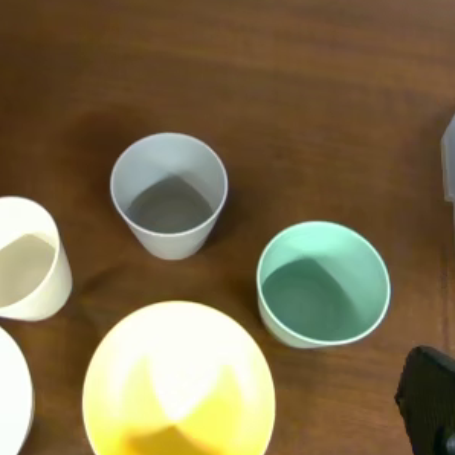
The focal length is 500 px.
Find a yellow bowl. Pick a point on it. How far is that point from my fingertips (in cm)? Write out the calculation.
Where the fingertips would meet: at (164, 377), depth ~ 9.5 cm
Yellow bowl: at (179, 403), depth ~ 35.0 cm
Ahead = object depth - fingertip depth = 35.0 - 9.5 = 25.5 cm
Right of the fingertips ~ 0.8 cm
Down from the fingertips ~ 10.9 cm
Distance = sqrt(ahead**2 + right**2 + down**2) = sqrt(25.5**2 + 0.8**2 + 10.9**2) = 27.7 cm
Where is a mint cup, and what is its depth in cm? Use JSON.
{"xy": [322, 275], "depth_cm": 36.9}
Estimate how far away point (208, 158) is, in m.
0.35
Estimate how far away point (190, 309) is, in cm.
33.5
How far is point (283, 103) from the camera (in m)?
0.46
